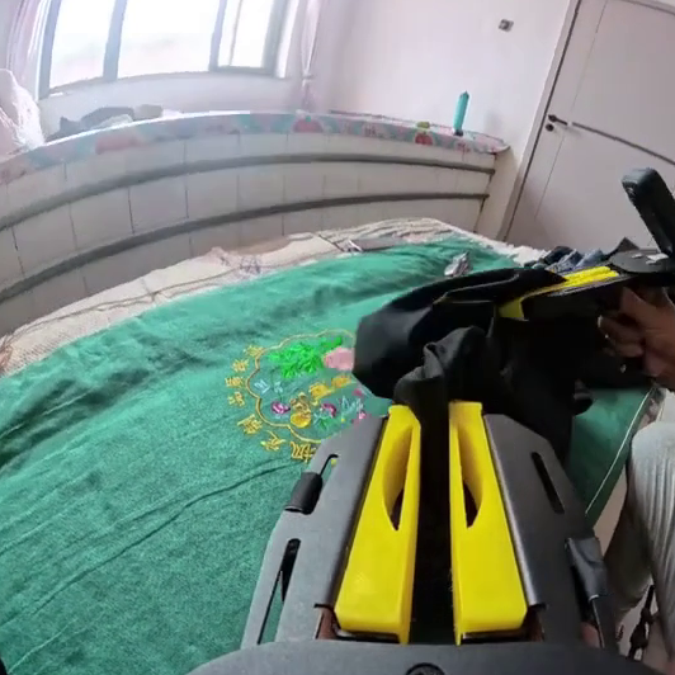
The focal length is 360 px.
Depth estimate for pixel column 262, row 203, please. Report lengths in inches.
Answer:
66.2 in
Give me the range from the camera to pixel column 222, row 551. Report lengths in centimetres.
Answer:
33.6 cm
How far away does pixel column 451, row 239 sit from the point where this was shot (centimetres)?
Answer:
119.2 cm
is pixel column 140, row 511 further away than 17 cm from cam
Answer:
yes
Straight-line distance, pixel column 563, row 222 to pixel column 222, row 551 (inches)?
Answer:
114.2 in
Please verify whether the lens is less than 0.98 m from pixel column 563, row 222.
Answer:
no
